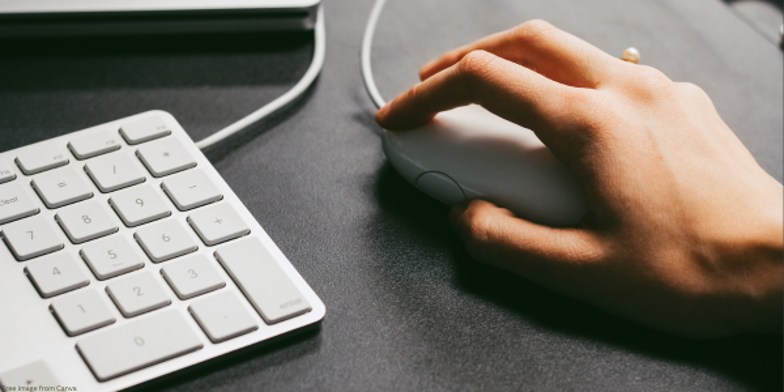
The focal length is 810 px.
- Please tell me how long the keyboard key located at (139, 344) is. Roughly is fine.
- 3 centimeters
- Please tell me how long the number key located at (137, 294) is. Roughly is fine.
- 2 centimeters
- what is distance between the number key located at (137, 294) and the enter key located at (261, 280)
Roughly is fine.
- 4 centimeters
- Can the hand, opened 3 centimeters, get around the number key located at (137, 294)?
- Yes
